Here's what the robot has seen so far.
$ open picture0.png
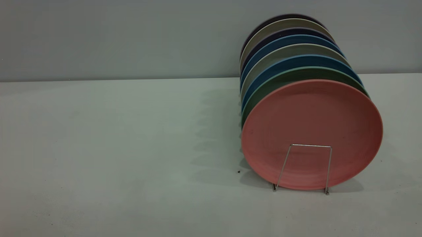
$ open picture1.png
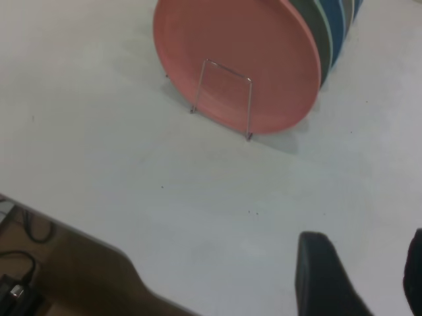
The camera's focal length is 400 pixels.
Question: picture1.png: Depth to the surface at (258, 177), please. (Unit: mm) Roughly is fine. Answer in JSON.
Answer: {"value_mm": 484}

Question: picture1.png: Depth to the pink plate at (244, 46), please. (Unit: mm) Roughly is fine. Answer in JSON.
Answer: {"value_mm": 427}

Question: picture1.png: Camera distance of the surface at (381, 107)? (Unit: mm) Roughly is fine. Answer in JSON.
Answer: {"value_mm": 547}

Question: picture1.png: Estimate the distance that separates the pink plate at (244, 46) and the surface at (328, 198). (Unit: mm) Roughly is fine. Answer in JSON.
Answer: {"value_mm": 202}

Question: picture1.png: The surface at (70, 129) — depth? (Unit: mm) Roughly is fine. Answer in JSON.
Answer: {"value_mm": 507}

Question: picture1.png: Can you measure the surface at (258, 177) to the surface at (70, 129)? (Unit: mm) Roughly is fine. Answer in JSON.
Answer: {"value_mm": 241}

